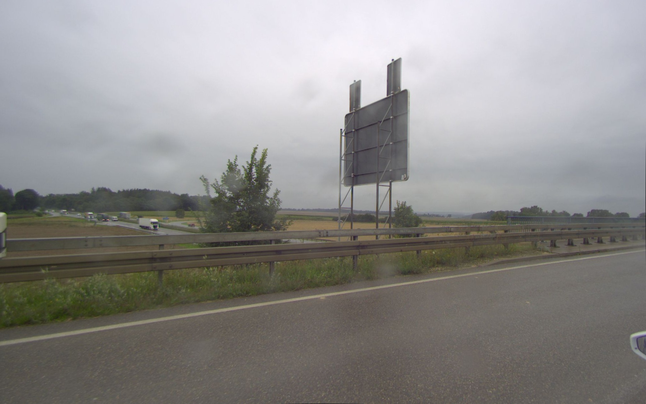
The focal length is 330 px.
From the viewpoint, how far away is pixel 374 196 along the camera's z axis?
910cm

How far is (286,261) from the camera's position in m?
7.01

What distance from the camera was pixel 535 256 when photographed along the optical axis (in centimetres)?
982

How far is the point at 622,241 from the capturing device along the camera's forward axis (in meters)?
13.9

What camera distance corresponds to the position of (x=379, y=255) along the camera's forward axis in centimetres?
878

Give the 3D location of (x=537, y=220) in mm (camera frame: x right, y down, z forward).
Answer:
(8703, 624, 13630)

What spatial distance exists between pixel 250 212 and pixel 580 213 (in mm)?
15033

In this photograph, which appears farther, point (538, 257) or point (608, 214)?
point (608, 214)

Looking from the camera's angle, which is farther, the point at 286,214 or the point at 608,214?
the point at 608,214

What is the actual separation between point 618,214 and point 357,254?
18345mm

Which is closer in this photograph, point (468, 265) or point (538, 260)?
point (468, 265)

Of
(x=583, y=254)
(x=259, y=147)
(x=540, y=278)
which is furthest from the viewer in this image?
(x=259, y=147)

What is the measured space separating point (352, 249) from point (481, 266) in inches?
132

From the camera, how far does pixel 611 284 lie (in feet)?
21.2

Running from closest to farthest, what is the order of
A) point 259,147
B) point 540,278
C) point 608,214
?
point 540,278 < point 259,147 < point 608,214

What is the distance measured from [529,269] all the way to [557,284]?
137 centimetres

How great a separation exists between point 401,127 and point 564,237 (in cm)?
883

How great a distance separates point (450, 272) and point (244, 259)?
14.6 feet

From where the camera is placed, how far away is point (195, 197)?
15496mm

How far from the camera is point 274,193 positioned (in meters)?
16.6

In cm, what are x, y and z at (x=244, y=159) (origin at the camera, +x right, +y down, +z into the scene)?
(-365, -193, 1491)

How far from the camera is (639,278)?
689 centimetres

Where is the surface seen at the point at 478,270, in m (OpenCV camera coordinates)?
(3.51, 1.45, 7.57)
